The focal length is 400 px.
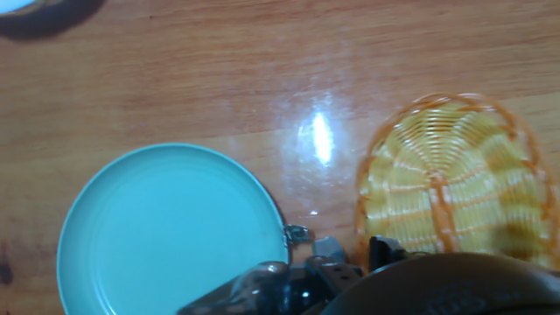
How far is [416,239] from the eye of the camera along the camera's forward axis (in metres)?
0.33

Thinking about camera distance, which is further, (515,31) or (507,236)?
(515,31)

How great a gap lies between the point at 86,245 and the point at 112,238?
0.86 inches

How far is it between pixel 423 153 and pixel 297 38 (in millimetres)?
151

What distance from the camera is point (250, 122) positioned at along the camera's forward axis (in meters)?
0.36

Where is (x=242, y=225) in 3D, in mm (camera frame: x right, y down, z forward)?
(-38, 57, 348)

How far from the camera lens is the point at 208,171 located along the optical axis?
349 mm

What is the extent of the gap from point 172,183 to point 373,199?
0.578ft

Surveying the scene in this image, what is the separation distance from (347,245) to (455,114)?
13.9 centimetres

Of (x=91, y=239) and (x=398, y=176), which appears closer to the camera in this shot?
(x=398, y=176)

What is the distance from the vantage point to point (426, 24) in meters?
0.35

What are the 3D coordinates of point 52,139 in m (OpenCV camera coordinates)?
(-0.223, -0.020, 0.380)

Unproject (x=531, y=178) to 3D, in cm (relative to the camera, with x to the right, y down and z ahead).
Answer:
(18.6, 1.4, 30.2)

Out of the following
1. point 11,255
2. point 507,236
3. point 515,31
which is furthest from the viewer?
point 11,255

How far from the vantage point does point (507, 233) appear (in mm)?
315

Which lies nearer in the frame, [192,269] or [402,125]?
[402,125]

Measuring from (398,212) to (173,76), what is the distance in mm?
236

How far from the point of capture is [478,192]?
1.055 feet

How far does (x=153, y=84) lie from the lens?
37.2cm

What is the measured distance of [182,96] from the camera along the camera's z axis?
1.208ft

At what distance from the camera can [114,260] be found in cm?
35.6

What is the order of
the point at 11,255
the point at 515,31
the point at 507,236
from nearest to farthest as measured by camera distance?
the point at 507,236 → the point at 515,31 → the point at 11,255

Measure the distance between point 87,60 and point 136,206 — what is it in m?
0.15
